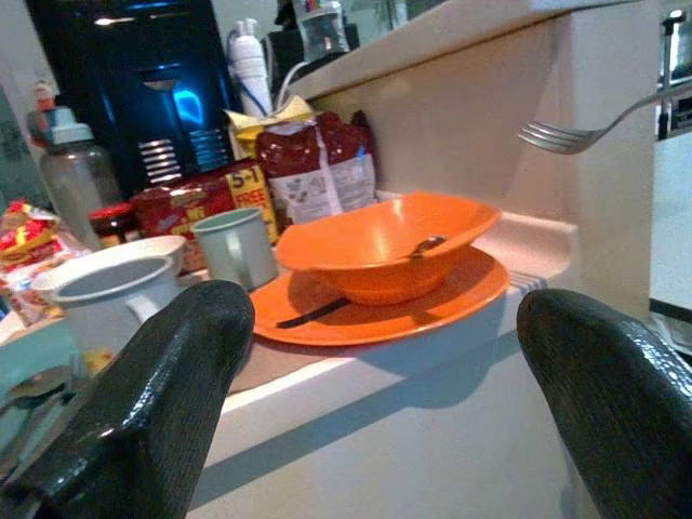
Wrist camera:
> What distance separates the surface at (316, 374) from the camera in m?
0.298
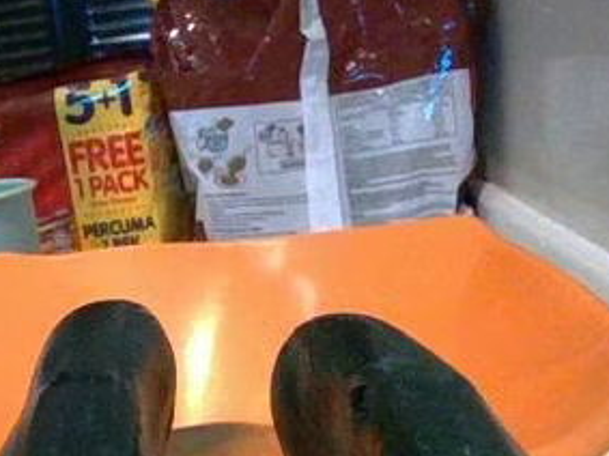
> What distance separates the surface at (394, 106) from the camera in m?
0.431
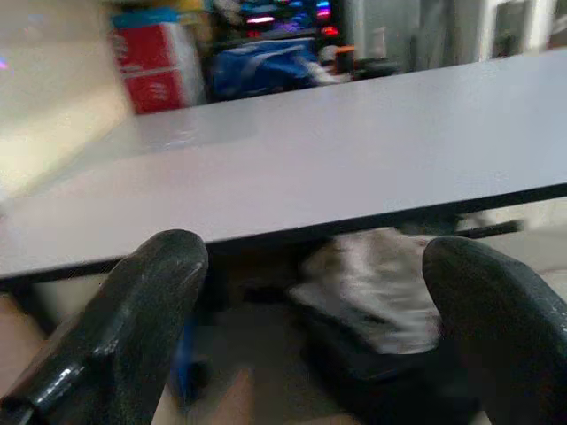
> What distance separates the surface at (249, 107) from the camera in m?
0.820
